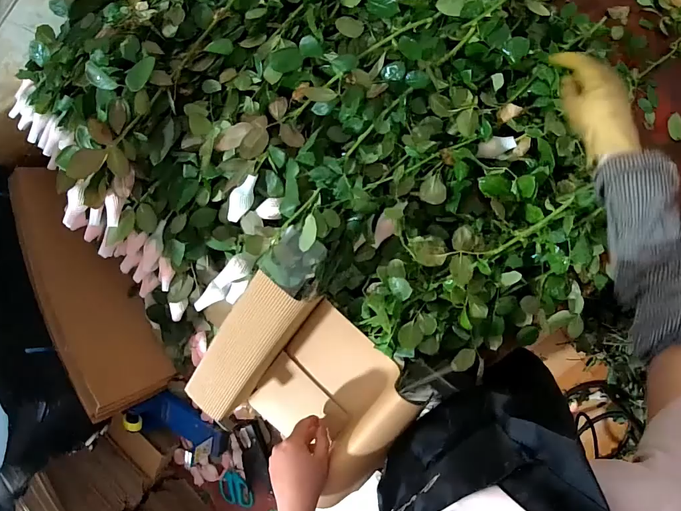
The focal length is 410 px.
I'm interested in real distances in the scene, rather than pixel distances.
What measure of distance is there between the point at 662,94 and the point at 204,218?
31.09 inches

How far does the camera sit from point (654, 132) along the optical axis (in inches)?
20.23

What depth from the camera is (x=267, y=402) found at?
59.5cm

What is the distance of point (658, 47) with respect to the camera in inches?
19.65

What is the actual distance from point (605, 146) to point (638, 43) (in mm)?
381

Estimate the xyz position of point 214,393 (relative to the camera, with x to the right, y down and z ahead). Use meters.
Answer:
(-0.180, 0.180, 0.520)

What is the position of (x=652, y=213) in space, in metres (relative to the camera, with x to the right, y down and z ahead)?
(0.302, -0.050, 0.315)

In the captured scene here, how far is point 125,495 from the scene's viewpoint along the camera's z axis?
0.612 meters

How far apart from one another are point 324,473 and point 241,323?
21.3 cm

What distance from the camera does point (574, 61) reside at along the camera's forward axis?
378mm

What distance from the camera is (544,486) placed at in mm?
193

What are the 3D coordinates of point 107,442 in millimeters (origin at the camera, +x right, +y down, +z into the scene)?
(-529, 370, 709)

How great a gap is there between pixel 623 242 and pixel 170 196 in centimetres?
62.9

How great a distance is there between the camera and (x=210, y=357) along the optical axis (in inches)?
20.32

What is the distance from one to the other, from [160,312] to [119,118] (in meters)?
0.383

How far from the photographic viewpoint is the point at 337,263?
61.9 cm

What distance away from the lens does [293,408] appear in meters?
0.574
